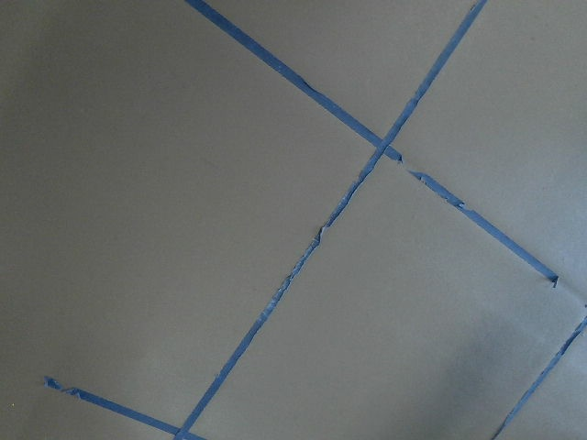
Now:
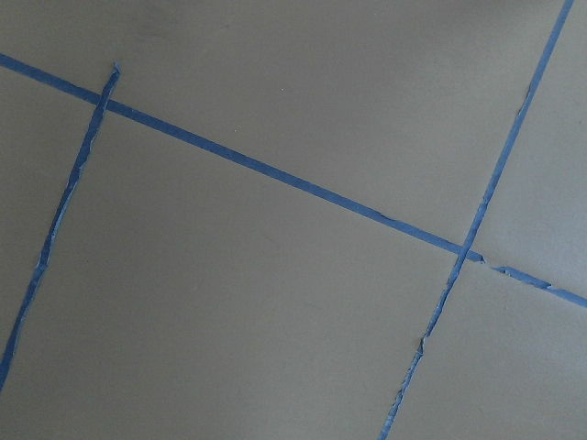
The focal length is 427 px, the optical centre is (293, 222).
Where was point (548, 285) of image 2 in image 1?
[461, 203]
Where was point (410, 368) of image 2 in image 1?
[303, 255]
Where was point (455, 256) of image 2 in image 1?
[373, 148]
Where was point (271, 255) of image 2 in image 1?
[173, 95]
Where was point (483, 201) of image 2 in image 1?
[415, 96]
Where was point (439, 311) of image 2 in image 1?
[345, 202]
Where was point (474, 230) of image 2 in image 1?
[399, 125]
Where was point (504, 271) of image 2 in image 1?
[420, 178]
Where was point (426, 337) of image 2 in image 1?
[325, 227]
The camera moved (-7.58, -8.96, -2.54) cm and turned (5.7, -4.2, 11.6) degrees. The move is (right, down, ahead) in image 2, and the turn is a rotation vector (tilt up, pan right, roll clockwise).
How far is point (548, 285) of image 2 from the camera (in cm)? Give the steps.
Match in image 1: (461, 203)
Lens distortion: small
Corrected for the turn = (461, 203) rotated by (-5.7, 4.2, -11.6) degrees = (494, 208)
Parallax in y = 208 - 285 = -77 px
Pixels from centre = 208 - 222 = -14 px
Depth = (focal length × move down - pixels from centre × move ahead) / parallax = (427 × (-8.96) - (-14) × (-2.54)) / (-77) = (-3825.92 - 35.56) / (-77) = -3861.48 / (-77) = 50.1 cm
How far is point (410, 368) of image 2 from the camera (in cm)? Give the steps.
Match in image 1: (303, 255)
Lens distortion: small
Corrected for the turn = (303, 255) rotated by (-5.7, 4.2, -11.6) degrees = (345, 292)
Parallax in y = 292 - 368 = -76 px
Pixels from centre = 292 - 222 = 70 px
Depth = (focal length × move down - pixels from centre × move ahead) / parallax = (427 × (-8.96) - 70 × (-2.54)) / (-76) = (-3825.92 - (-177.8)) / (-76) = -3648.12 / (-76) = 48.0 cm
